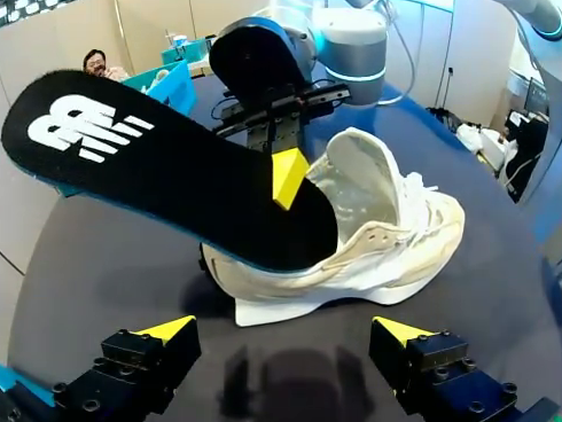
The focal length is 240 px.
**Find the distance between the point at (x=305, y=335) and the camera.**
about 20.8 centimeters

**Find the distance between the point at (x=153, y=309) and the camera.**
about 23.2 centimeters

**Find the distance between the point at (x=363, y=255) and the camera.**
about 16.5 centimeters

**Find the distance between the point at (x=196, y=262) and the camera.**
about 27.2 centimeters

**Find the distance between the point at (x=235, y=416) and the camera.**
about 15.5 centimeters

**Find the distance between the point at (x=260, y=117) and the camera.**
about 20.3 centimeters

